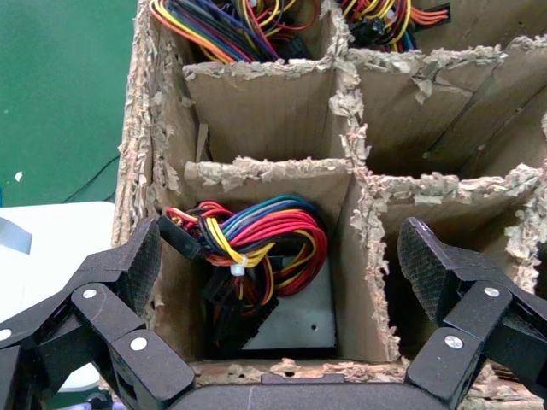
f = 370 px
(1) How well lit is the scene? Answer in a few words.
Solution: Fairly well lit, with shadowed compartments
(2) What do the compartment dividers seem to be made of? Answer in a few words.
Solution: Worn, frayed cardboard
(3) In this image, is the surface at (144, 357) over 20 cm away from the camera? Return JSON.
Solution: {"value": false}
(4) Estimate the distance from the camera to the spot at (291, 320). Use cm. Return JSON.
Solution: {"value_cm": 27.0}
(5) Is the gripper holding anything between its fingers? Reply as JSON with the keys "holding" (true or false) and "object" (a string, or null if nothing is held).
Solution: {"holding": false, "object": null}
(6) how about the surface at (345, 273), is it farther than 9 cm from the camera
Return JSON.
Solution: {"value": true}
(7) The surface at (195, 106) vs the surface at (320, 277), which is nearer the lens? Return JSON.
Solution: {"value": "surface at (195, 106)"}
